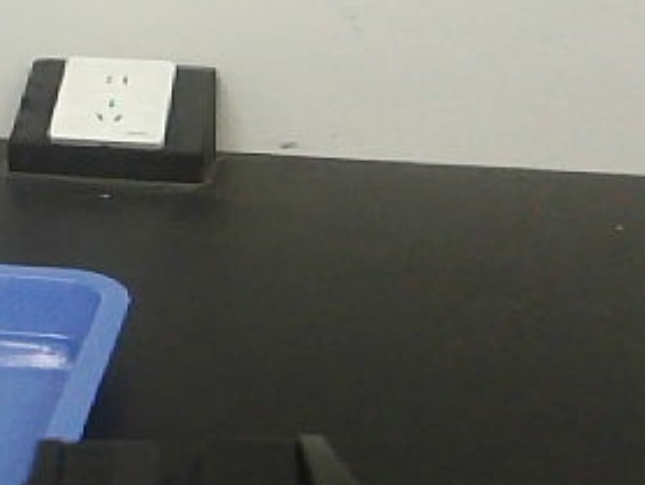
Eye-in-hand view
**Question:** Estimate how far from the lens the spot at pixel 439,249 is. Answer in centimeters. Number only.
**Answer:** 73

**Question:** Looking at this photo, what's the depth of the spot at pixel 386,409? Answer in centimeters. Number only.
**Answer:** 53

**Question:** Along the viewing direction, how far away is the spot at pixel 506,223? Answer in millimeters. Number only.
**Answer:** 778

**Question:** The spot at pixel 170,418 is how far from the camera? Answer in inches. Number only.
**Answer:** 20

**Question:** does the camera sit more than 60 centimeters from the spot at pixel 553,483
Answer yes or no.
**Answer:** No

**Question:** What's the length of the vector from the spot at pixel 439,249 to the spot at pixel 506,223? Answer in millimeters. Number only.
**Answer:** 72

